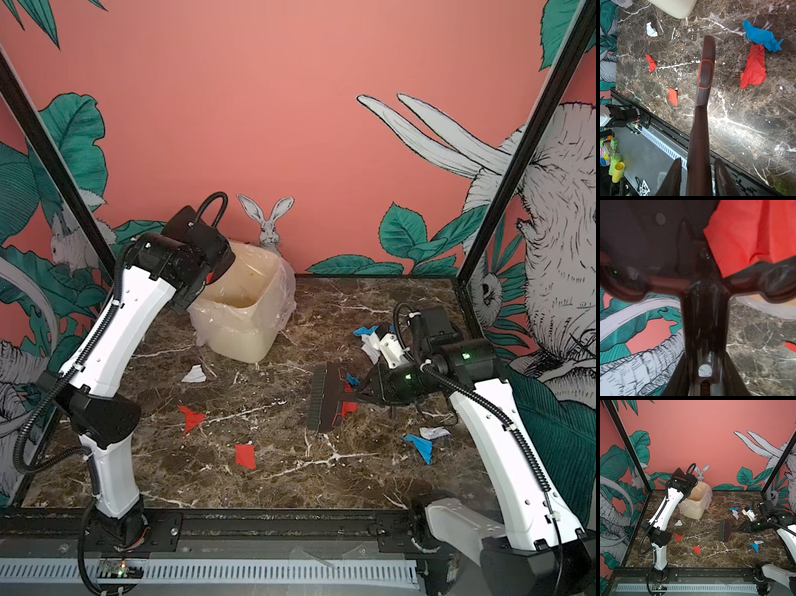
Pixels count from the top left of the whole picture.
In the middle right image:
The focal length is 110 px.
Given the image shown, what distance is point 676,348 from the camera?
1.537 ft

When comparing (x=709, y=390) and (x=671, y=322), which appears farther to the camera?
(x=671, y=322)

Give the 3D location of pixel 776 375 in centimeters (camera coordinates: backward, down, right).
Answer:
(-33.7, 22.9, 24.9)

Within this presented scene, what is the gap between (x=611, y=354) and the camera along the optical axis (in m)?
0.34

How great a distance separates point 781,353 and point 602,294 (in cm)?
56.6

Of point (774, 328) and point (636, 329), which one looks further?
point (636, 329)

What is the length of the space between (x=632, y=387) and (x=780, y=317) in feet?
1.59

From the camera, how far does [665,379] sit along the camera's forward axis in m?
0.42

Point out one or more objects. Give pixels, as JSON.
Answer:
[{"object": "glossy black plastic dustpan", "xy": [637, 242]}]

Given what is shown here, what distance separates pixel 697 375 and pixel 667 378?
0.45 m

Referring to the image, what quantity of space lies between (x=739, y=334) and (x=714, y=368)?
384mm

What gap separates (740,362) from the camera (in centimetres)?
42.8

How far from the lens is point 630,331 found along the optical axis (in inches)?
15.04

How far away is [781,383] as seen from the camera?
0.33 m

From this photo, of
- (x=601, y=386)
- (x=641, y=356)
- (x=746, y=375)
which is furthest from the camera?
(x=746, y=375)

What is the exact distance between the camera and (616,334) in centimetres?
35.8

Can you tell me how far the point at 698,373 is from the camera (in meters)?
0.07

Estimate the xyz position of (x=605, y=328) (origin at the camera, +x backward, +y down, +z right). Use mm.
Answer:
(-344, 83, -270)
